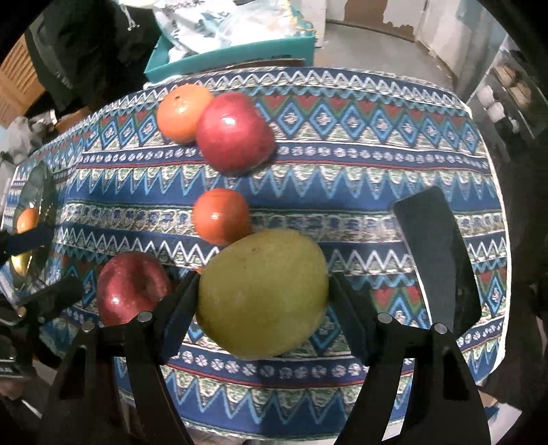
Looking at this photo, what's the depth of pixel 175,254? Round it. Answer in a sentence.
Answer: Pixel 175,254 lies at roughly 19 centimeters from the camera.
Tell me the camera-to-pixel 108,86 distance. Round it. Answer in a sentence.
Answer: Measured from the camera, pixel 108,86 is 40 centimeters away.
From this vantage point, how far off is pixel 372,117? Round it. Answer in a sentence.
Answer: Looking through the camera, pixel 372,117 is about 20 centimeters away.
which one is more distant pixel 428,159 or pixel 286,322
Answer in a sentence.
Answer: Of pixel 428,159 and pixel 286,322, the more remote from the camera is pixel 428,159.
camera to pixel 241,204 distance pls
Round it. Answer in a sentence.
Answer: Pixel 241,204 lies at roughly 16 centimeters from the camera.
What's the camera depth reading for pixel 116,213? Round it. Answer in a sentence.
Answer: Pixel 116,213 sits 20 centimeters from the camera.
